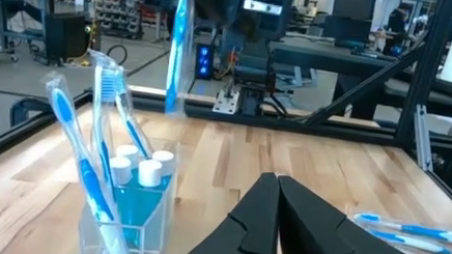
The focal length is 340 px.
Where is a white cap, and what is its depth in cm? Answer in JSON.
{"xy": [150, 168], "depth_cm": 33.8}
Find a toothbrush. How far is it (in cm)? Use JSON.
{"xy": [445, 235], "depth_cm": 47.3}
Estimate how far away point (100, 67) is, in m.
0.29
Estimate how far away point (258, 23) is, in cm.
39.0
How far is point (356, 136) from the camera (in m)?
0.78
